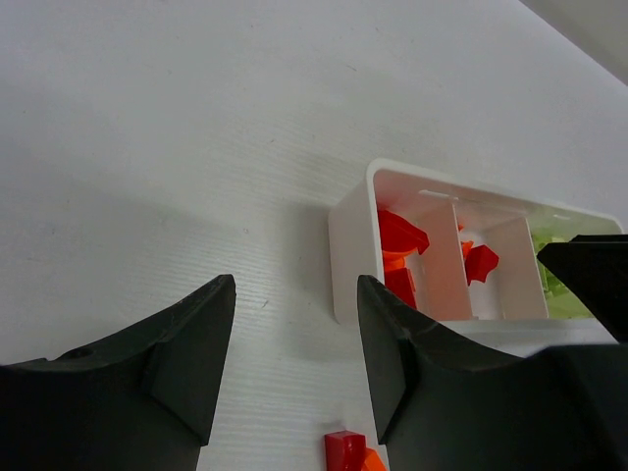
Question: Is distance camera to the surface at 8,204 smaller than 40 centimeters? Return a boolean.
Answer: True

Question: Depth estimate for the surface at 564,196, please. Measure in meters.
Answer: 0.436 meters

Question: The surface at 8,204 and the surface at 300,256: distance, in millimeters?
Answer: 153 millimeters

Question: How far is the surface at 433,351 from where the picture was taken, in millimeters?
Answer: 75 millimeters

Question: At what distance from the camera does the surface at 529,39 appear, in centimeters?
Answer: 50.8 centimeters

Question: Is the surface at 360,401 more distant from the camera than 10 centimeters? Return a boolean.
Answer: True

